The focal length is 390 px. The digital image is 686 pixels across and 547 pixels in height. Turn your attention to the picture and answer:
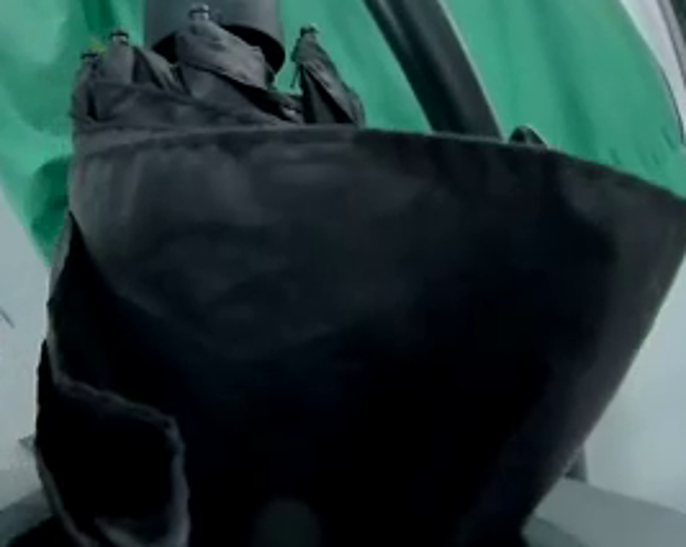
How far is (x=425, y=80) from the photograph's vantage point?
0.438 ft

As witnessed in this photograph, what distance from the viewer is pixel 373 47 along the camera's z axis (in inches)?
9.27

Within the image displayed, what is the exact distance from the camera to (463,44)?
0.420 ft

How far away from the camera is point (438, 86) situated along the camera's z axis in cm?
13.3

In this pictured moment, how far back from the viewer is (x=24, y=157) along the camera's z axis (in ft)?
0.49

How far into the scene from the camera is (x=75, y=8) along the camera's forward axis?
0.484 ft

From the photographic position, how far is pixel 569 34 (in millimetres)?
259

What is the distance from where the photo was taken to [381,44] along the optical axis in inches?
9.27

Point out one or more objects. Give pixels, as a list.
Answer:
- umbrella (322, 381)

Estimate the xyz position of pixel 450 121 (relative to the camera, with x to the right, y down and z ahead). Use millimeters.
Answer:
(40, -55, 136)

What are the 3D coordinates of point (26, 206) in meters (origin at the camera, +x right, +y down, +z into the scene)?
(-0.155, -0.033, 0.151)
